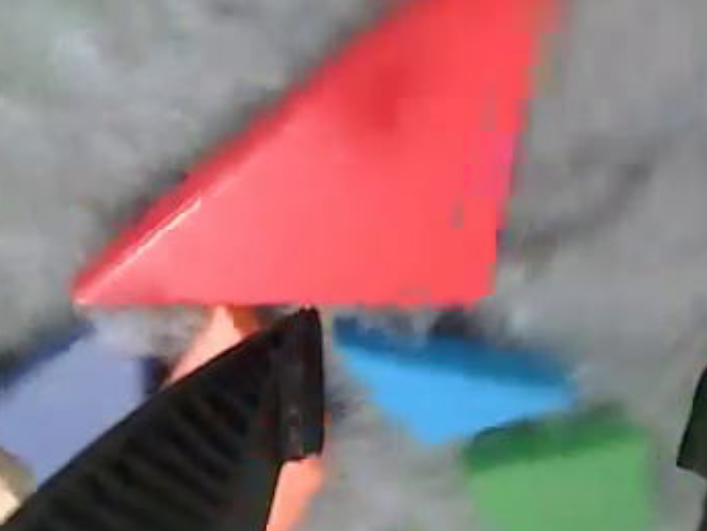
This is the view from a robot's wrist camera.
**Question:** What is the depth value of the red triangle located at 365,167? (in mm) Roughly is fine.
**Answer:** I'd say 143 mm.

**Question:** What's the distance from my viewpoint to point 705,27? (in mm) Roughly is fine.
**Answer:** Roughly 130 mm.

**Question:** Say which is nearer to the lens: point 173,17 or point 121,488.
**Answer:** Point 121,488.

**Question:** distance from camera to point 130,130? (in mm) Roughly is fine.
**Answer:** Around 144 mm.

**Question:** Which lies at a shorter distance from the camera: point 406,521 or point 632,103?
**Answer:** Closer: point 632,103

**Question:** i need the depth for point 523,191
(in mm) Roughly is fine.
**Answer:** It's roughly 151 mm from the lens.

